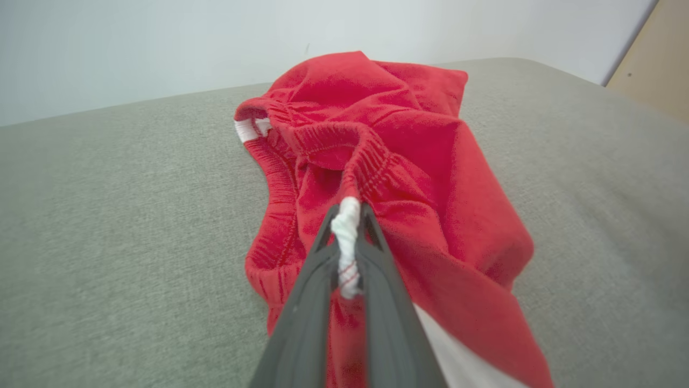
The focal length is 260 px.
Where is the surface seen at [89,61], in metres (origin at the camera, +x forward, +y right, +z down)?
(0.379, -0.399, -0.226)

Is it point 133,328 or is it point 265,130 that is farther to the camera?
point 265,130

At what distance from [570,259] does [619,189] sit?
113 millimetres

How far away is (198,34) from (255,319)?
494 millimetres

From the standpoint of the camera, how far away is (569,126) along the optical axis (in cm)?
28.2

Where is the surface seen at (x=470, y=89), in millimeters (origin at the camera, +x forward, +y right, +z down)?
(342, 167, -156)

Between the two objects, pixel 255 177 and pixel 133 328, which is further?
pixel 255 177

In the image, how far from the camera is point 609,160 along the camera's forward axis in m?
0.243

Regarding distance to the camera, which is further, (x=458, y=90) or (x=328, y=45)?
(x=328, y=45)

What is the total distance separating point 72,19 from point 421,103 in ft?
1.698

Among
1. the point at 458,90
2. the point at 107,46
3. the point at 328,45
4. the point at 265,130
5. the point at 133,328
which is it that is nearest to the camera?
the point at 133,328

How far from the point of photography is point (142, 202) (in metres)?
0.170

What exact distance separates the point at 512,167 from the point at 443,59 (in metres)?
0.550

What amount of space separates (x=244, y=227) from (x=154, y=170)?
0.316 feet

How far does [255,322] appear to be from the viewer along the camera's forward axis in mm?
127

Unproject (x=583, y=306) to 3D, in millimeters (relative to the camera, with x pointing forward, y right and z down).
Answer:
(148, 142, 60)

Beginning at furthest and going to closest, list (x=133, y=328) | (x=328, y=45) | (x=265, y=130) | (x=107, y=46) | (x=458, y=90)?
1. (x=328, y=45)
2. (x=107, y=46)
3. (x=265, y=130)
4. (x=458, y=90)
5. (x=133, y=328)

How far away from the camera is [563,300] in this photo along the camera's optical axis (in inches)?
5.91

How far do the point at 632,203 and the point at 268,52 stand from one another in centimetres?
55.5

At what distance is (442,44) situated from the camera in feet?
2.036

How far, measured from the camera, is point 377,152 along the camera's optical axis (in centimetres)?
12.5

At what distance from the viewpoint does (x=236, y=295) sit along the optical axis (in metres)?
0.135

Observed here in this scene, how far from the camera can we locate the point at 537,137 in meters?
0.259
